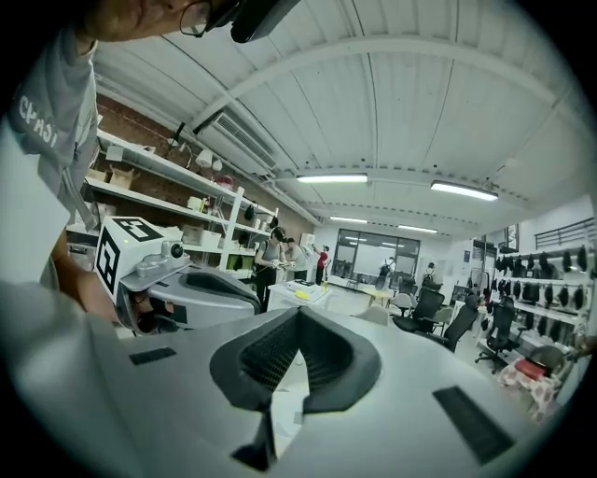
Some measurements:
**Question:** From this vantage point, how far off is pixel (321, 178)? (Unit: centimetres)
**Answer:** 219.7

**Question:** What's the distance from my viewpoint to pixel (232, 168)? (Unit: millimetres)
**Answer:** 2351

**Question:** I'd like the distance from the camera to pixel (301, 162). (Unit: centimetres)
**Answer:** 246.1

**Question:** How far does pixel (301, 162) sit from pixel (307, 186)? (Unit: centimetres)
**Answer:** 101.2

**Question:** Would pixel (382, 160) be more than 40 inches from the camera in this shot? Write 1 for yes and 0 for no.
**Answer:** 1

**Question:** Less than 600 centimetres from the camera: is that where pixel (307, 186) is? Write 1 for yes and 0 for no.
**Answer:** 1

